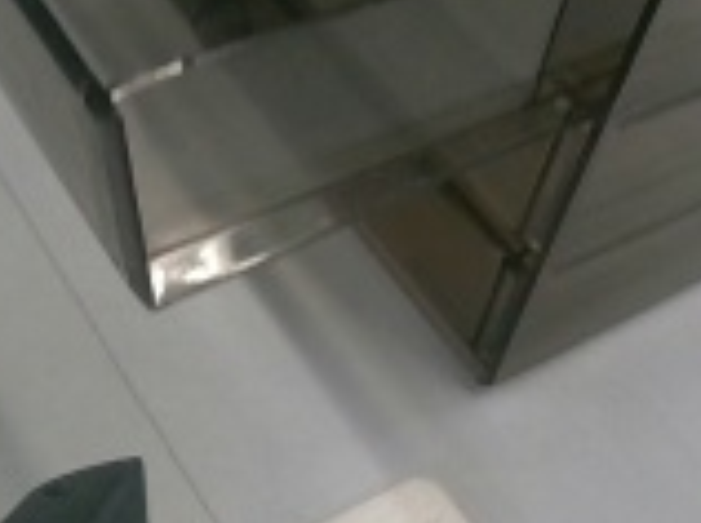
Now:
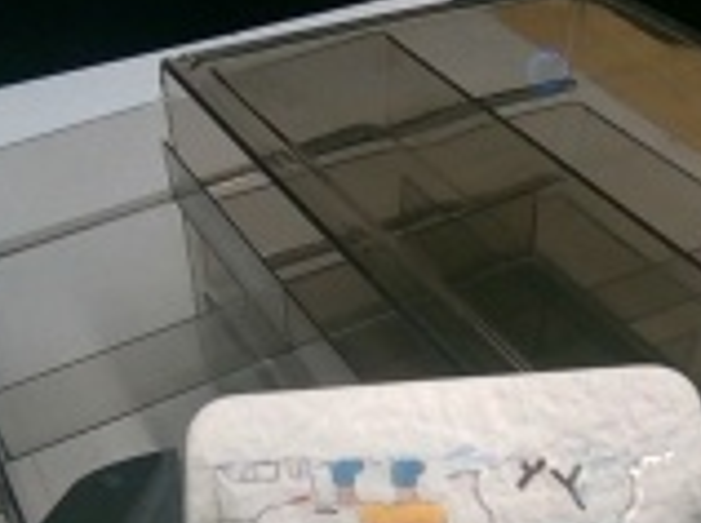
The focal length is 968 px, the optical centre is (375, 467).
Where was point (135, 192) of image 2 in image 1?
out of view
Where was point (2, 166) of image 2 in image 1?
out of view
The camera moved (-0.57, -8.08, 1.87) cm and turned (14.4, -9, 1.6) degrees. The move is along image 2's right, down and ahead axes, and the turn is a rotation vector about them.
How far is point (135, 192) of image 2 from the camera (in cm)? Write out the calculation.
Match in image 1: out of view, so can't triangulate
Depth by eye ≈ 25.3 cm
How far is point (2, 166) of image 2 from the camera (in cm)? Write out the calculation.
Match in image 1: out of view, so can't triangulate
Depth by eye ≈ 23.3 cm
